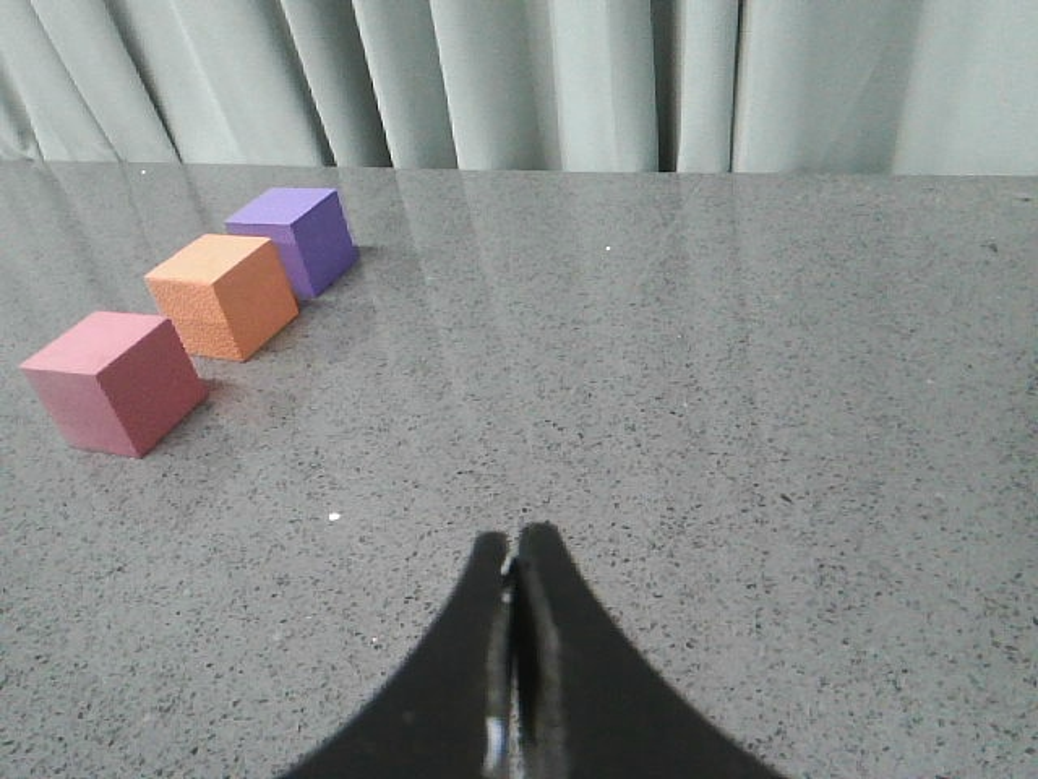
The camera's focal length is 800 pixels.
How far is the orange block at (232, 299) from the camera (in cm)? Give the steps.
Physical size ≈ 8.2 cm
Edge pixels: (194, 242), (262, 344)
Size in the image = √((262 - 194)² + (344 - 242)²) = 123 px
Distance = focal length × physical size / size in the image = 800 × 8.2 / 123 = 53.3 cm
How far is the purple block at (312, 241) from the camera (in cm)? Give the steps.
Physical size ≈ 8.0 cm
Edge pixels: (265, 193), (343, 272)
Size in the image = √((343 - 265)² + (272 - 193)²) = 111 px
Distance = focal length × physical size / size in the image = 800 × 8.0 / 111 = 57.7 cm
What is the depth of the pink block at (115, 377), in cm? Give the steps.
Physical size ≈ 8.6 cm
Edge pixels: (81, 320), (156, 443)
Size in the image = √((156 - 81)² + (443 - 320)²) = 144 px
Distance = focal length × physical size / size in the image = 800 × 8.6 / 144 = 47.8 cm
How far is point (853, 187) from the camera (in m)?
0.595
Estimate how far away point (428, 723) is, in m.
0.068
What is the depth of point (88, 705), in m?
0.324
